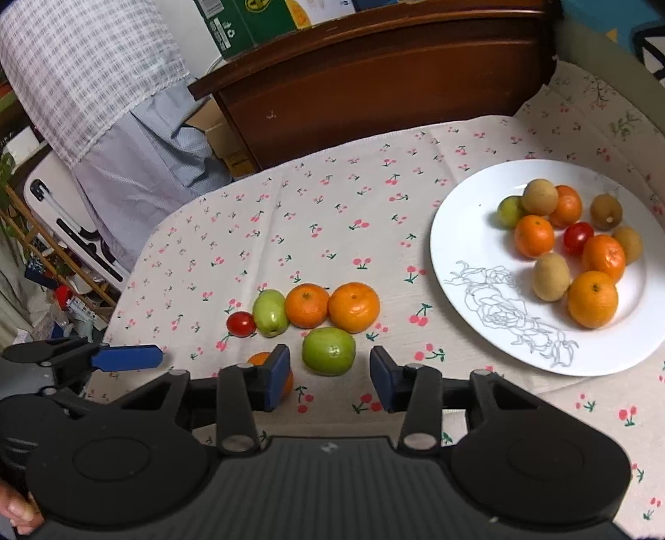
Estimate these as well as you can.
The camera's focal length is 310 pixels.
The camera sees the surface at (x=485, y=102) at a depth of 0.30 metres.
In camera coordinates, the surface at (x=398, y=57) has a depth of 0.28 metres.
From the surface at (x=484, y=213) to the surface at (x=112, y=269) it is 0.93 metres.
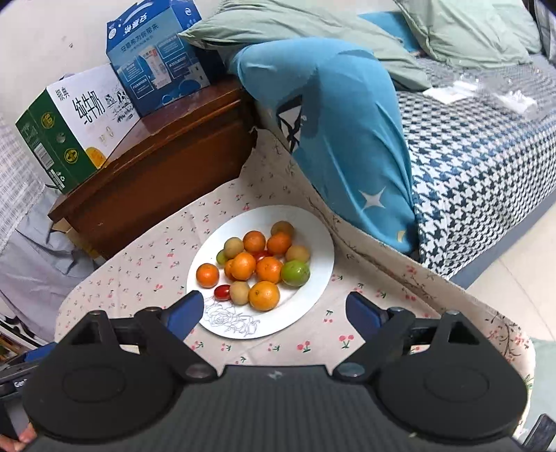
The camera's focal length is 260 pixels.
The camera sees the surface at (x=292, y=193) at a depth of 0.38 metres.
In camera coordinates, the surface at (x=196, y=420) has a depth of 0.04 metres.
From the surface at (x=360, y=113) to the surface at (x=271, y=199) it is 0.27 metres.
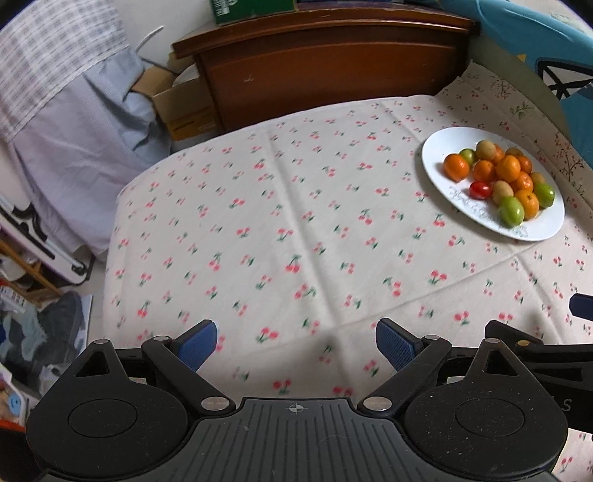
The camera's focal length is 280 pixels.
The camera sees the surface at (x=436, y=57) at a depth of 0.33 metres.
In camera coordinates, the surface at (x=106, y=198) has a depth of 0.50 metres.
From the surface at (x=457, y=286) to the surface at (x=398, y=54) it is 0.37 metres.
